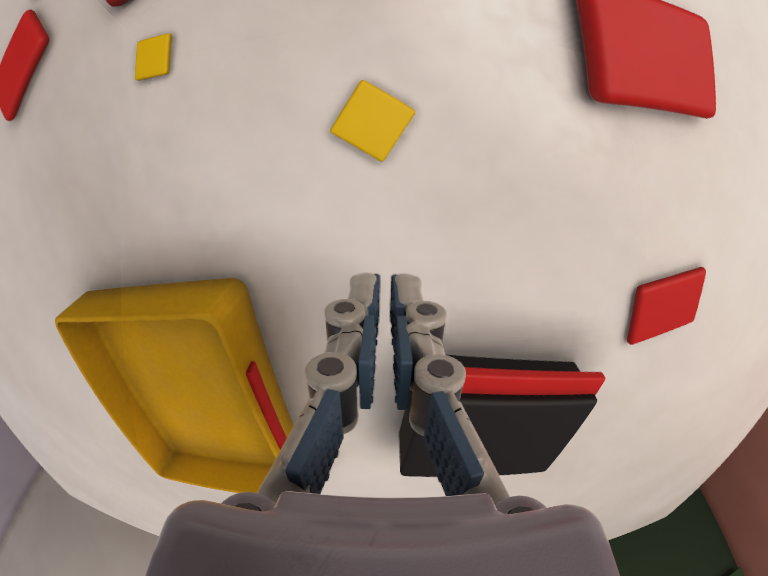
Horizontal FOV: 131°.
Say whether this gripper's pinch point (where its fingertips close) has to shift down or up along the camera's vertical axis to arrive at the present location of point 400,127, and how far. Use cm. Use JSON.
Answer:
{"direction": "up", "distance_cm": 9.8}

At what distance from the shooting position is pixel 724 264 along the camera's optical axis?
205 millimetres

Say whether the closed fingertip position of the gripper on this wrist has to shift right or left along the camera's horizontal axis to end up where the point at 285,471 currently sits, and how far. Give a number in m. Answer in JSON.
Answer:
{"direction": "left", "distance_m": 0.022}

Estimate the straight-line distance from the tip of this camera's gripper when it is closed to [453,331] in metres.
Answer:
0.109

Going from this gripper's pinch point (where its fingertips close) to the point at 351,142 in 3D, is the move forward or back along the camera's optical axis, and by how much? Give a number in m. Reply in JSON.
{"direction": "forward", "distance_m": 0.031}

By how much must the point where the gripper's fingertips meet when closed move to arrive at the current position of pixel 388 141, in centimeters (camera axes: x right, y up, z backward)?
(0.2, 9.1, -3.0)

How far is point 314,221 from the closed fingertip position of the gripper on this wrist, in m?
0.088

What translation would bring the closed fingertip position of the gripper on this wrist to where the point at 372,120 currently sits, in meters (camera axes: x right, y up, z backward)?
(-0.007, 0.101, -0.025)

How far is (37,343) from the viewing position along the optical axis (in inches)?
10.19

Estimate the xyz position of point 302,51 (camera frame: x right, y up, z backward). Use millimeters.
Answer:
(-45, 130, -149)

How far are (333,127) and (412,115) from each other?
0.043 m

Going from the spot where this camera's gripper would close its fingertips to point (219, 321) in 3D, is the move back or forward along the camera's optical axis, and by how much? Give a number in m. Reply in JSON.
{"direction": "forward", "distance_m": 0.035}

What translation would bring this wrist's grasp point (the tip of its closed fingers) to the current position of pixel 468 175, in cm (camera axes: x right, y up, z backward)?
(4.9, 7.7, -4.3)

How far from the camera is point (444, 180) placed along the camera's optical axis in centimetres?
18.5

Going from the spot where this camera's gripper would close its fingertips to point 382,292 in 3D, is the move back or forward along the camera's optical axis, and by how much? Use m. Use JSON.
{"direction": "forward", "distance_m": 0.081}

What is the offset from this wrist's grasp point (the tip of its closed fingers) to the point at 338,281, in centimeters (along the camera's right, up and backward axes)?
(-3.0, 1.6, -7.7)

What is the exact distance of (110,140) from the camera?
16.4 centimetres

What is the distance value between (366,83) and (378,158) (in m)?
0.043

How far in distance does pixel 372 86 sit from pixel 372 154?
0.038m

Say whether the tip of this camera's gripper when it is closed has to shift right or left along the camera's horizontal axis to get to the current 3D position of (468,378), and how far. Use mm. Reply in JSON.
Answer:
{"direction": "right", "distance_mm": 53}
